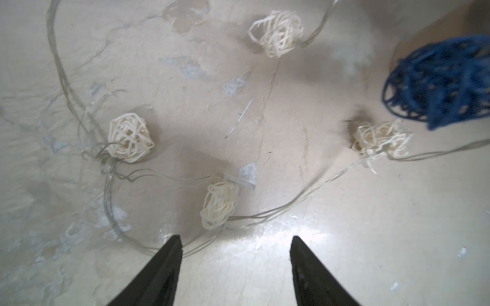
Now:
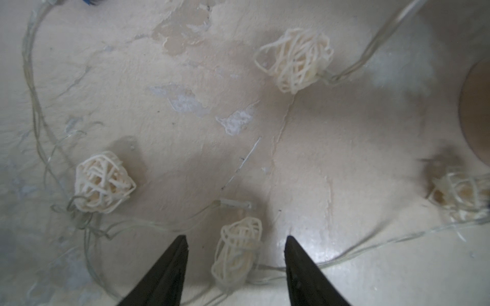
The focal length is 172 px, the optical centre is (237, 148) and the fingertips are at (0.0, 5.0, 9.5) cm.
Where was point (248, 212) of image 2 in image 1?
[247, 153]
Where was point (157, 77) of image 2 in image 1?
[168, 50]
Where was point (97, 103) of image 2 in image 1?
[117, 71]
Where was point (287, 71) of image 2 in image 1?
[273, 39]
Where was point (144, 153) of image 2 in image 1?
[161, 112]
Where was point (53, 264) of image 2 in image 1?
[87, 206]
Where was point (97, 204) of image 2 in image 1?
[125, 152]
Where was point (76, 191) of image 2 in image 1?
[110, 140]
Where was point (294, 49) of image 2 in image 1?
[277, 24]
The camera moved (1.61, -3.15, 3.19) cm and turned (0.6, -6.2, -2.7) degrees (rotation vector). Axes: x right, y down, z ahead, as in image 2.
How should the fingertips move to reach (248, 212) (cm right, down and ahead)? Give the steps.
Same point in image 1: (247, 153)
Lens distortion: small
Corrected for the turn = (247, 153) rotated by (-0.6, 6.2, 2.7) degrees = (266, 156)
Parallax in y = 156 - 212 = -56 px
Pixels from centre = 156 - 148 = 8 px
Depth = (focal length * move down - pixels from centre * move ahead) / parallax = (172 * (-3.15) - 8 * 3.19) / (-56) = (-541.8 - 25.52) / (-56) = -567.32 / (-56) = 10.1 cm
Right of the camera: about 0.7 cm
Down from the camera: about 3.5 cm
From the fingertips = (right, down, depth) - fingertips = (0.7, 3.5, 10.1) - (0.0, 5.0, 9.5) = (0.7, -1.5, 0.6) cm
Would closing now pinch that exact spot? maybe
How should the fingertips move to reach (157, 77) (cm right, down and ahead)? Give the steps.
Same point in image 1: (168, 50)
Lens distortion: small
Corrected for the turn = (168, 50) rotated by (-0.6, 6.2, 2.7) degrees = (193, 53)
Parallax in x = 193 - 157 = 36 px
Pixels from centre = 193 - 237 = -44 px
Depth = (focal length * move right - pixels from centre * move ahead) / parallax = (172 * 1.61 - (-44) * 3.19) / 36 = (276.92 - (-140.36)) / 36 = 417.28 / 36 = 11.6 cm
Right of the camera: about -5.4 cm
Down from the camera: about -4.5 cm
From the fingertips = (right, down, depth) - fingertips = (-5.4, -4.5, 11.6) - (0.0, 5.0, 9.5) = (-5.4, -9.5, 2.1) cm
Would closing now pinch that exact spot? no
